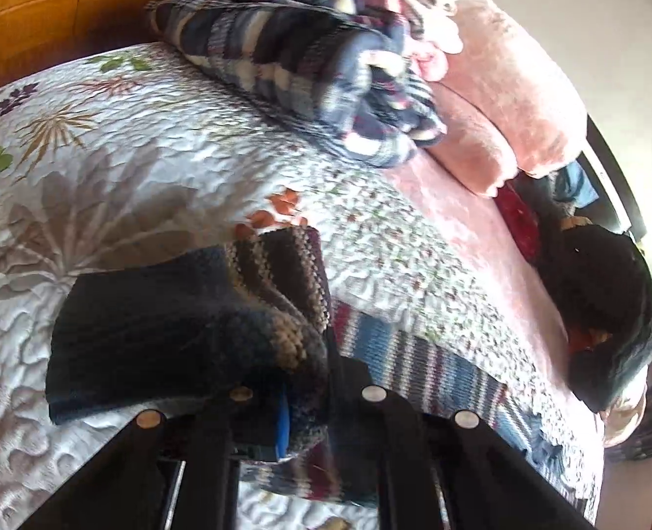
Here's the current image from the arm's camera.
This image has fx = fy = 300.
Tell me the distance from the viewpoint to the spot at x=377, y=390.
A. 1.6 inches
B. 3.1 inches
B
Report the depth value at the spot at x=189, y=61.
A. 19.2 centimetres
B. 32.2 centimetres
B
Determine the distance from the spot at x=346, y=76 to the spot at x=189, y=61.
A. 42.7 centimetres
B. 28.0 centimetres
B
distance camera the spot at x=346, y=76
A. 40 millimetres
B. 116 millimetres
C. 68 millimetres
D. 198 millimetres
D
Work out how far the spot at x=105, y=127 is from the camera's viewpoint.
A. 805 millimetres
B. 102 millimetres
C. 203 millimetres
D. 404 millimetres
C
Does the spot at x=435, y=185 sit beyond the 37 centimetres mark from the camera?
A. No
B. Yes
B
